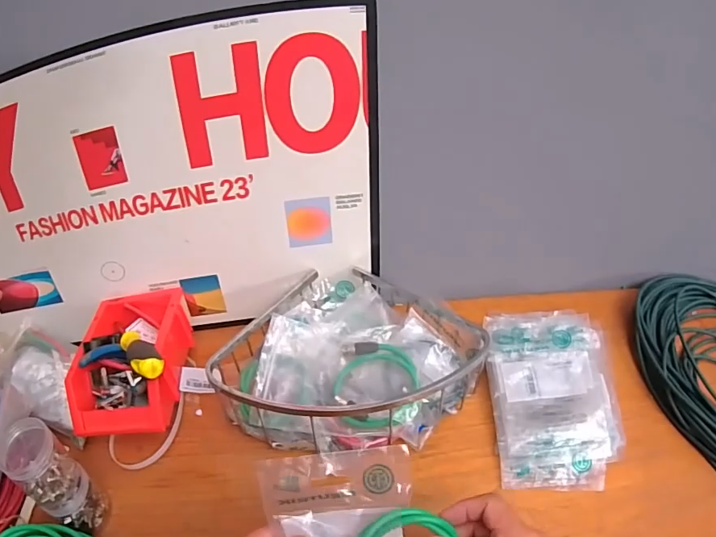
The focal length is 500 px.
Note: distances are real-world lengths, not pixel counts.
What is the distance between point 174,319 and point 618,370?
0.561 meters

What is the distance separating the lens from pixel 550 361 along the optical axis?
536 mm

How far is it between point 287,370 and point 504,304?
33.9cm

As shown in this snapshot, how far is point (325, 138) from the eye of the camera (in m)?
0.514

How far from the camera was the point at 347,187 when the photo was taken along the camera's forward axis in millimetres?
555

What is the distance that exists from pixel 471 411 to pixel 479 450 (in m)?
0.051

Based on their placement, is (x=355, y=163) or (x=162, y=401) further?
(x=355, y=163)

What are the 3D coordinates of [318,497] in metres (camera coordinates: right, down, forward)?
(-0.031, 0.171, 0.343)

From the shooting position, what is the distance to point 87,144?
47.4cm

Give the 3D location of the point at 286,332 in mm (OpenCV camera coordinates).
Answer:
(-78, 69, 534)

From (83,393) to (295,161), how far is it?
1.169 feet

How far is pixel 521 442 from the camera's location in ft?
1.553

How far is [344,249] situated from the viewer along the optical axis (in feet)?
1.980

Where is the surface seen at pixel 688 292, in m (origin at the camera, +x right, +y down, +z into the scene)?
(0.536, 0.017, 0.679)

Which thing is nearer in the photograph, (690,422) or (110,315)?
(690,422)

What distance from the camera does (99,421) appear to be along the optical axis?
18.96 inches

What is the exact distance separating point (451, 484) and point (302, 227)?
1.082ft

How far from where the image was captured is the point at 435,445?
49.9 cm

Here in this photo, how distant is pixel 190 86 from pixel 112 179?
0.452 ft

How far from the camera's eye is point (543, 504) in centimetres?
43.6
